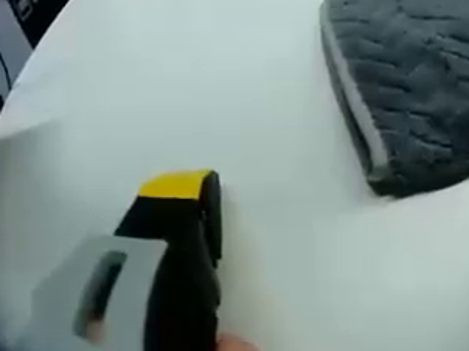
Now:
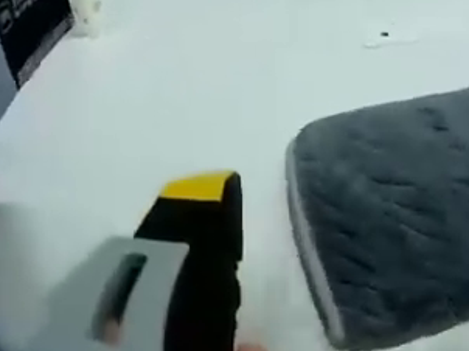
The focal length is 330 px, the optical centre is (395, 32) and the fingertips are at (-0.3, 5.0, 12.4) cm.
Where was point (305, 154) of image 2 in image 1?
[339, 2]
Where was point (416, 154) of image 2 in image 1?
out of view
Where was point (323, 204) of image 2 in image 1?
[361, 39]
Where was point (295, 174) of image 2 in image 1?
[329, 19]
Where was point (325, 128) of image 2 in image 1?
out of view
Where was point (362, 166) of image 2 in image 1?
[400, 7]
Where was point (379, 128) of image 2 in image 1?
out of view
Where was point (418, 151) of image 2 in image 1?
out of view
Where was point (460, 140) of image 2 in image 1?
out of view
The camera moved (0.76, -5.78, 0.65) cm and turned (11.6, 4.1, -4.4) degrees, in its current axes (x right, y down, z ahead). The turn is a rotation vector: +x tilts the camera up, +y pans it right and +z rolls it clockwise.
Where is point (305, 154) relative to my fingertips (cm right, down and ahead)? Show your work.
Match in image 1: (339, 2)
Lens distortion: too large to triangulate
Depth by eye ≈ 19.7 cm
Right of the camera ≈ -5.8 cm
Down from the camera ≈ 7.9 cm
From the fingertips = (right, down, depth) - fingertips = (-5.8, 7.9, 19.7) - (-0.3, 5.0, 12.4) = (-5.5, 2.9, 7.3) cm
Between the fingers? no
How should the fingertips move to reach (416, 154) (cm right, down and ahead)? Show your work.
Match in image 1: out of view, so can't triangulate
Depth by eye ≈ 20.4 cm
Right of the camera ≈ 1.4 cm
Down from the camera ≈ 8.0 cm
From the fingertips = (right, down, depth) - fingertips = (1.4, 8.0, 20.4) - (-0.3, 5.0, 12.4) = (1.7, 3.0, 8.0) cm
Between the fingers? no
